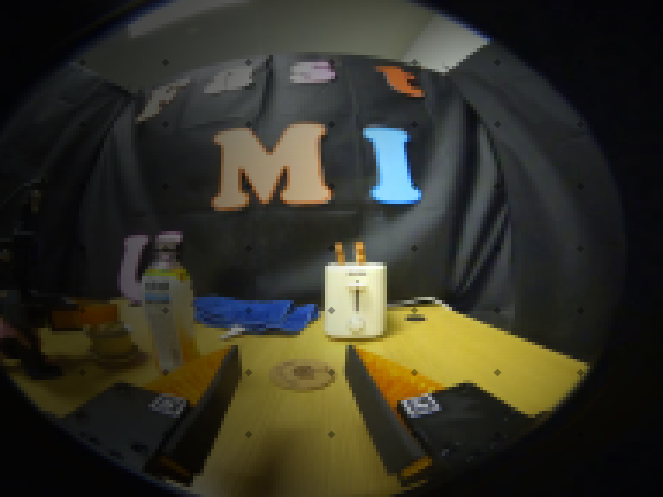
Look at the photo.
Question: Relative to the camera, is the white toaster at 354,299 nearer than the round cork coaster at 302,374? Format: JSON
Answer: {"estimate": false}

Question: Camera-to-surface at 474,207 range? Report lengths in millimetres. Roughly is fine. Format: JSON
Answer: {"estimate_mm": 785}

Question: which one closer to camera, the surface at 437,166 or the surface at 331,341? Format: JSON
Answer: {"estimate": "surface at 331,341"}

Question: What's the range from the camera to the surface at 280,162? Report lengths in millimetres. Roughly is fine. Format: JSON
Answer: {"estimate_mm": 725}

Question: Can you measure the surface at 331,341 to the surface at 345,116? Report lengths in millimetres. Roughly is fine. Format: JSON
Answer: {"estimate_mm": 900}

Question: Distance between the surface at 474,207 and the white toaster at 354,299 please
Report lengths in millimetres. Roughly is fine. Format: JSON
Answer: {"estimate_mm": 718}

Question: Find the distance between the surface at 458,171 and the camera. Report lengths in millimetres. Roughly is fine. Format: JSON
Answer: {"estimate_mm": 774}

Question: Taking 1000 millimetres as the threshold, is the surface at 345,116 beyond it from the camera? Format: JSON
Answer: {"estimate": false}

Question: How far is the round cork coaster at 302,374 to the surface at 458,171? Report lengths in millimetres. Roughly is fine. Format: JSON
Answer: {"estimate_mm": 960}

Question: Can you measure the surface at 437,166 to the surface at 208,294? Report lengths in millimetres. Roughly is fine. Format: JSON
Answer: {"estimate_mm": 1112}

